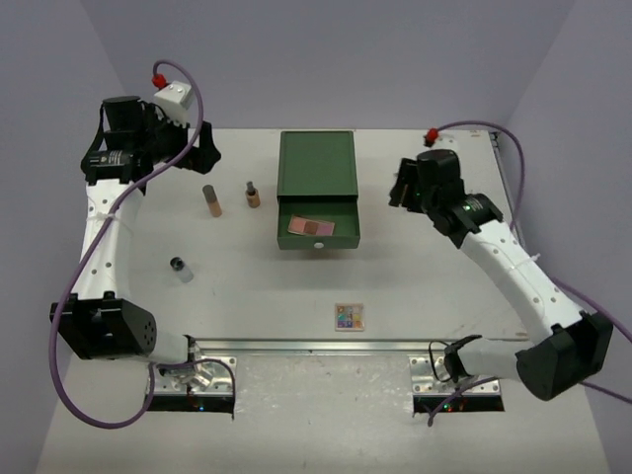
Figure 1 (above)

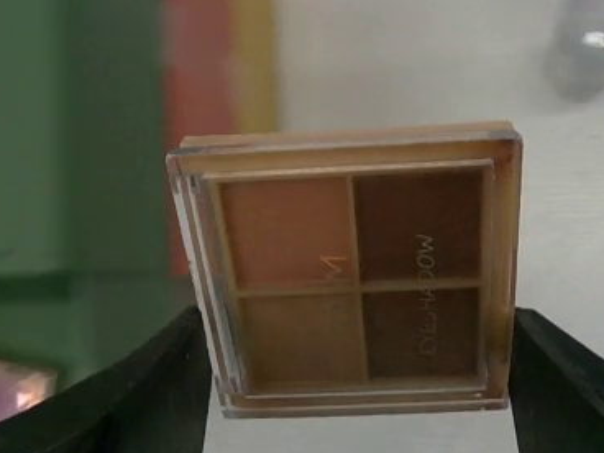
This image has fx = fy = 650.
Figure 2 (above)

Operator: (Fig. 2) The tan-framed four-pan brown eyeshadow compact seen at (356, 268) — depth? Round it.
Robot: approximately 12 cm
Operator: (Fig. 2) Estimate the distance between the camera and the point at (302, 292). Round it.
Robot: approximately 13 cm
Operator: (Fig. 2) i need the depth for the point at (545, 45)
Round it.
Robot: approximately 37 cm
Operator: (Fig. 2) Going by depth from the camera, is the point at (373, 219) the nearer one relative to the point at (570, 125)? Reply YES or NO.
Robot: YES
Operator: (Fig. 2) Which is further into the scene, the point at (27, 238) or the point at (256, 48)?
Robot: the point at (256, 48)
